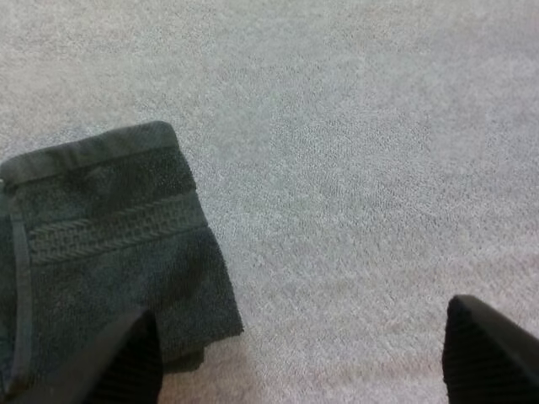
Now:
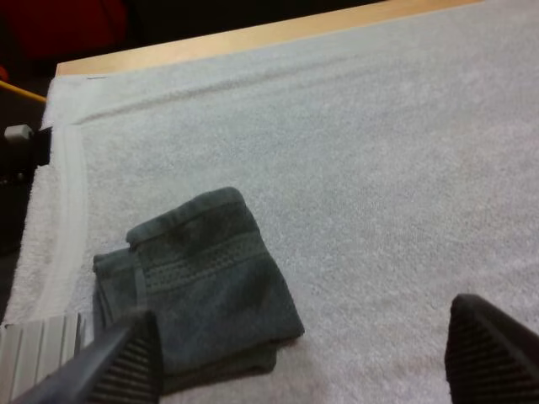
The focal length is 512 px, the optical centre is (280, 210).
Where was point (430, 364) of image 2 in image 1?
[381, 370]
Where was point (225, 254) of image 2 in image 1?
[147, 221]
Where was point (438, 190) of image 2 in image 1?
[418, 139]
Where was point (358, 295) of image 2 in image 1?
[309, 273]
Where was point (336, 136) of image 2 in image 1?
[302, 35]
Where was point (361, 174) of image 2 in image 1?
[329, 100]
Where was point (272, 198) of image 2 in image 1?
[211, 118]
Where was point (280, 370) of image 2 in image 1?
[206, 366]
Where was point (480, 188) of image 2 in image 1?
[466, 144]
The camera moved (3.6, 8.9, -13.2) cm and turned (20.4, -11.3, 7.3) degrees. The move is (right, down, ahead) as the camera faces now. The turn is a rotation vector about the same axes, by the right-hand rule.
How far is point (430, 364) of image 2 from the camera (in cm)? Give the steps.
In image 1: (381, 370)
Lens distortion: small
With the camera's turn undone = (381, 370) rotated by (-20.4, 11.3, -7.3) degrees = (567, 602)
Disparity in y = 602 − 364 = 238 px
Pixels from centre = 602 − 210 = 392 px
Depth = (focal length × move down − pixels from centre × move ahead) ÷ disparity = (512 × 8.9 − 392 × (-13.2)) ÷ 238 = (4556.8 − (-5174.4)) ÷ 238 = 9731.2 ÷ 238 = 40.9 cm
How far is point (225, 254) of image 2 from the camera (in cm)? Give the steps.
In image 1: (147, 221)
Lens distortion: small
With the camera's turn undone = (147, 221) rotated by (-20.4, 11.3, -7.3) degrees = (260, 421)
Disparity in y = 421 − 254 = 167 px
Pixels from centre = 421 − 210 = 211 px
Depth = (focal length × move down − pixels from centre × move ahead) ÷ disparity = (512 × 8.9 − 211 × (-13.2)) ÷ 167 = (4556.8 − (-2785.2)) ÷ 167 = 7342 ÷ 167 = 44.0 cm
